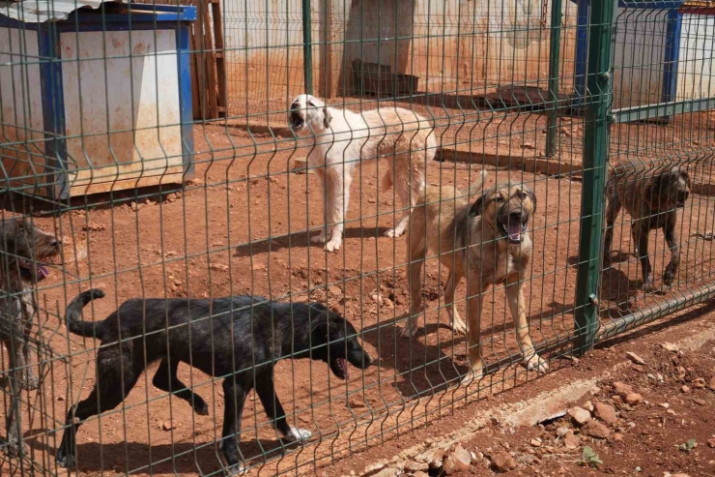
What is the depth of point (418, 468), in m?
4.461
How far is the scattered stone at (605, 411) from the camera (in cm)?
510.9
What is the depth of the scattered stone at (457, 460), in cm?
446.5
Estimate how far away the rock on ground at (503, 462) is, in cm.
452.0
